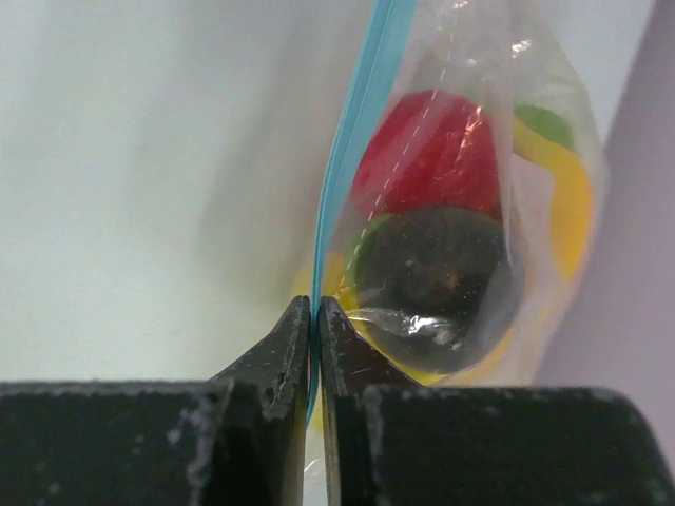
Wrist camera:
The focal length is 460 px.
Between point 291,125 and point 76,259, what's closest to the camera? point 76,259
I want to know how far point 598,322 is from the camera. 0.458 m
Looking at this photo, what's the depth of point 447,353? 0.213 m
how far away is point 76,259 from point 447,353 0.169 m
